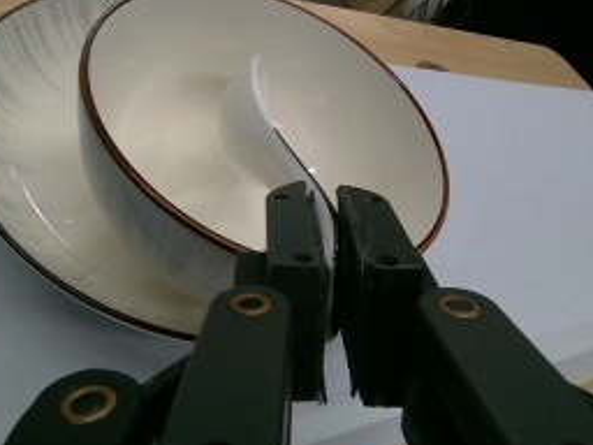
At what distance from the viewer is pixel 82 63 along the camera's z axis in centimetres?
12.6

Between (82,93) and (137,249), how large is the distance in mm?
42

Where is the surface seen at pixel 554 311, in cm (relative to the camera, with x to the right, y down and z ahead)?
(13.4, 4.7, 26.8)

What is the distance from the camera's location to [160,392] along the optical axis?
0.066 m

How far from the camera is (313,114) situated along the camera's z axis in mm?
194

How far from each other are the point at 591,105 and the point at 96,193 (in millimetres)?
464

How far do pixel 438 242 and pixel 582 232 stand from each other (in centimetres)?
12.7

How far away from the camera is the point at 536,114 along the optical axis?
40.2cm

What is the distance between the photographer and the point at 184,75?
180 mm

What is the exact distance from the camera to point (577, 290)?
0.286 metres

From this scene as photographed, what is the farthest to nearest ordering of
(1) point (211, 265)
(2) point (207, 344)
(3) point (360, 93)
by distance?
(3) point (360, 93) → (1) point (211, 265) → (2) point (207, 344)

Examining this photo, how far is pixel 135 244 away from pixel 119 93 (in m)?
0.059

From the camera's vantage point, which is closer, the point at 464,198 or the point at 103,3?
the point at 103,3

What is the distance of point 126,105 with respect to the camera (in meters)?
0.166

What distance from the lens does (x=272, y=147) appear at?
0.149m

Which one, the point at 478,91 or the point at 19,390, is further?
the point at 478,91

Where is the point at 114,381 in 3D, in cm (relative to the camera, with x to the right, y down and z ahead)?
(-2.2, 1.9, 6.0)

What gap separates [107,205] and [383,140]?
0.325ft

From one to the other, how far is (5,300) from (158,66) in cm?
9.2

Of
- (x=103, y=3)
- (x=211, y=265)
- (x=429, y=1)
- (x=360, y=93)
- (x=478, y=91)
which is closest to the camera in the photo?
(x=211, y=265)

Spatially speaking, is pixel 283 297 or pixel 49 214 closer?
pixel 283 297

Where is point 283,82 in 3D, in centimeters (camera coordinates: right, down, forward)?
(-0.5, -5.4, 19.2)

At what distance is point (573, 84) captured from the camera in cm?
53.0
